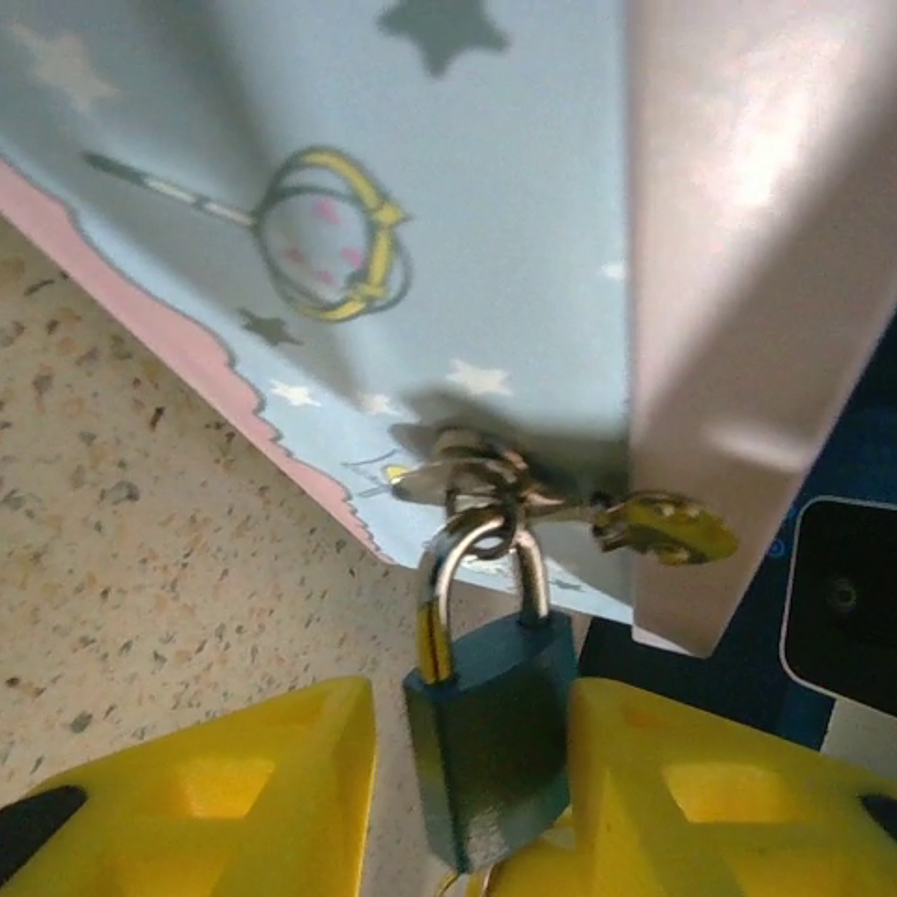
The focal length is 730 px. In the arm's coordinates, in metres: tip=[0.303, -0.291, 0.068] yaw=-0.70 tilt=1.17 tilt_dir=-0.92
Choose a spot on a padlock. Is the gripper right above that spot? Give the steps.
Padlock: pixel (486, 696)
Where the gripper would land: (130, 577)
Gap right in the picture ≈ -0.002 m
Gap up in the picture ≈ 0.009 m, after correcting for the viewing angle (in raw pixels, the point is below the landing spot)
Picture right, in the arm's axes = (cos(yaw), sin(yaw)) = (cos(-0.70), sin(-0.70)) = (0.765, -0.644)
Picture up, in the arm's axes = (-sin(yaw), cos(yaw)) = (0.644, 0.765)
Move = gap right × picture right + gap up × picture up = -0.002 × (0.765, -0.644) + 0.009 × (0.644, 0.765) = (0.004, 0.008) m
New position = tip + move = (0.303, -0.291) + (0.004, 0.008) = (0.307, -0.283) m
Distance to move = √(0.004² + 0.008²) = 0.009 m
Lined up (within 0.02 m)? 0.009 < 0.02, so yes
